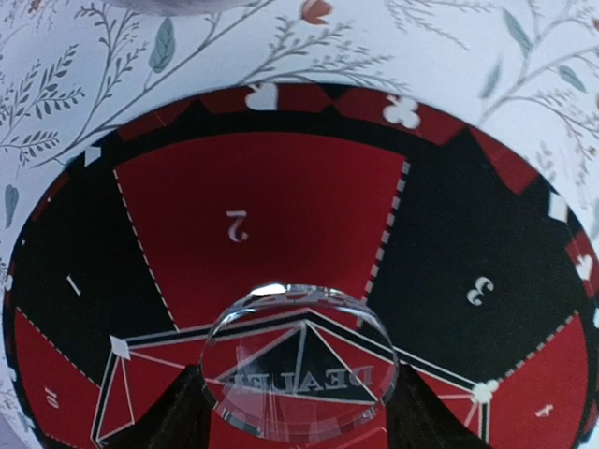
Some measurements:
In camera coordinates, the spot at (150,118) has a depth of 13.5 centimetres.
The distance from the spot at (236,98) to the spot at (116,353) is 15.4 centimetres.
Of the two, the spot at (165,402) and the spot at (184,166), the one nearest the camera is the spot at (165,402).
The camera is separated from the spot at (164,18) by 13.0 centimetres.
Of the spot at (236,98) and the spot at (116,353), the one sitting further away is the spot at (116,353).
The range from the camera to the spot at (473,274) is 13.0 centimetres.
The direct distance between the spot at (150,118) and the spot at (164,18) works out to 5.4 centimetres.
